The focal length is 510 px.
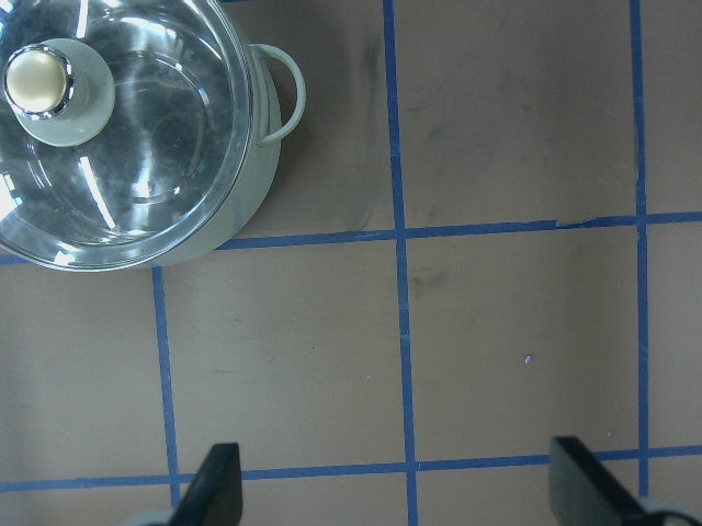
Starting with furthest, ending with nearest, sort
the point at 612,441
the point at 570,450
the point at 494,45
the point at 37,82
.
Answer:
the point at 612,441 → the point at 494,45 → the point at 37,82 → the point at 570,450

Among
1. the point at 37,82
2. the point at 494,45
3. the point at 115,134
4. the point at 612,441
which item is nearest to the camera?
the point at 37,82

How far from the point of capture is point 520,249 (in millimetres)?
498

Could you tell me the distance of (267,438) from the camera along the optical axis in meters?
0.518

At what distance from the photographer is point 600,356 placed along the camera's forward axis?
0.506 meters

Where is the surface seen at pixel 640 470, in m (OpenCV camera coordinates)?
(0.289, 0.216, 0.516)

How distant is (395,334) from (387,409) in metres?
0.077

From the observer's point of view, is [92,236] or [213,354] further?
[213,354]

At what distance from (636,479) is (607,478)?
49.0 cm

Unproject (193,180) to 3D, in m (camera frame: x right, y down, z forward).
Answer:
(-0.123, -0.060, 0.381)

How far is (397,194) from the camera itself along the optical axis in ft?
1.626

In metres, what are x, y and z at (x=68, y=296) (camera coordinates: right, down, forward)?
(-0.291, 0.037, 0.509)

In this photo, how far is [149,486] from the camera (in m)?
0.524

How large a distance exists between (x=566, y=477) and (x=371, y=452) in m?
0.410

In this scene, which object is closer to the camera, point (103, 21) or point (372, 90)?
point (103, 21)

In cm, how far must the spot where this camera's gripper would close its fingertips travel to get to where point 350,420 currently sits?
37.0

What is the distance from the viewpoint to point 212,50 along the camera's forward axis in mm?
366

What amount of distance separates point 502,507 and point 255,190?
0.404 m

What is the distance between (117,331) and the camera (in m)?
0.512

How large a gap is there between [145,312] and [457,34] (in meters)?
0.410

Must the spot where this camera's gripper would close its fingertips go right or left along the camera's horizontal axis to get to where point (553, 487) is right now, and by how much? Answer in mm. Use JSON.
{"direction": "right", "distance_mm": 45}

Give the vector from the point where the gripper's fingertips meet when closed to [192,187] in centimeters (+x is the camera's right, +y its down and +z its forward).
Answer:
(-13.5, -11.4, 22.1)

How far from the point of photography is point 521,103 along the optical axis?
0.487 meters

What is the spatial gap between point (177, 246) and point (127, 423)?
0.250 metres

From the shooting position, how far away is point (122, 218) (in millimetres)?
384

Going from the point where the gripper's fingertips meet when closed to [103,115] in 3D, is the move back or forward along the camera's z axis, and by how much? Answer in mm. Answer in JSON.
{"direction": "forward", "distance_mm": 193}

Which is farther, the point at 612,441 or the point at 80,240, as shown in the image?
the point at 612,441
